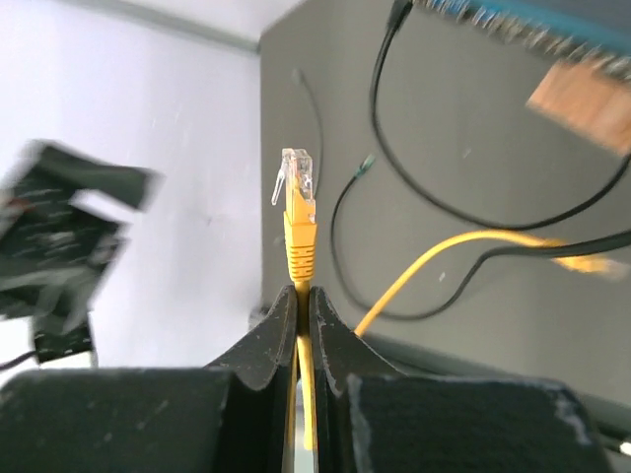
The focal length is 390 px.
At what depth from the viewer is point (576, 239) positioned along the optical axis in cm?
44.8

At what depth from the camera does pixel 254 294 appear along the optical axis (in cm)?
110.6

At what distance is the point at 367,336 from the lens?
0.724 meters

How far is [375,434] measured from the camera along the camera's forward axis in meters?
0.031

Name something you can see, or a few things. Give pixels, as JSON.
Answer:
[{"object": "yellow cable", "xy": [394, 289]}, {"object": "yellow plug", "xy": [298, 182]}]

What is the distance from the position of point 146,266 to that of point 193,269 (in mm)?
118

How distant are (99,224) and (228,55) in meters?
0.835

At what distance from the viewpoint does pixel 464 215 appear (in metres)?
0.559

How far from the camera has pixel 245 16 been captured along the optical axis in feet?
3.082

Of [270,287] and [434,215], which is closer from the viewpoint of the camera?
[434,215]

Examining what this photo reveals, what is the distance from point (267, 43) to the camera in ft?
3.234

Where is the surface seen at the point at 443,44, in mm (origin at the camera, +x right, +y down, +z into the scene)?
(194, -296, 580)

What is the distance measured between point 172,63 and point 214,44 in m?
0.134

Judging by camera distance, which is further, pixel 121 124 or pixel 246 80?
pixel 246 80

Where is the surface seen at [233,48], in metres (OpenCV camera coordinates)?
(-0.223, -0.519, 1.041)

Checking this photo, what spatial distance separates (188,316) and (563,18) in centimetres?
97.5

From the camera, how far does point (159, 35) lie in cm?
92.1

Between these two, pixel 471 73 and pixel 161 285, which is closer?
pixel 471 73
